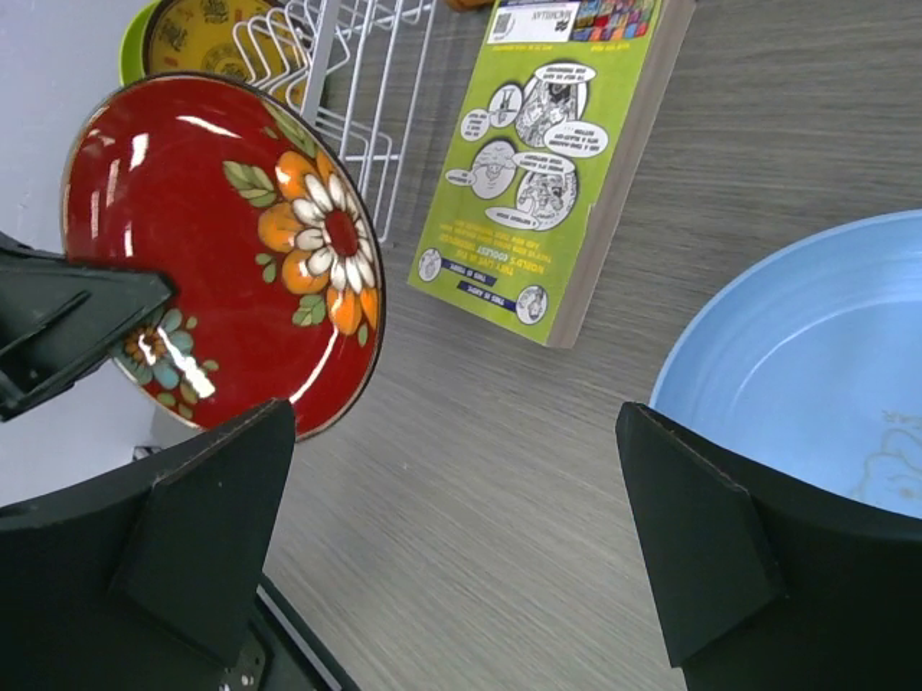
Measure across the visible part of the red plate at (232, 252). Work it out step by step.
Actual size ≈ 15.6 cm
Opposite edges: (145, 80), (313, 435)
Size in pixels = √((313 − 145)² + (435 − 80)²) = 393 px
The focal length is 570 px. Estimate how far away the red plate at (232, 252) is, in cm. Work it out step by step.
Distance from the camera = focal length × actual size ÷ size in pixels = 570 × 15.6 ÷ 393 = 22.6 cm
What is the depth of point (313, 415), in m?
0.248
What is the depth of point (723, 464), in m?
0.098
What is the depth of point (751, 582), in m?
0.081
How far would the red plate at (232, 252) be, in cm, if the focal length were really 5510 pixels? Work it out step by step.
Distance from the camera = focal length × actual size ÷ size in pixels = 5510 × 15.6 ÷ 393 = 218.7 cm
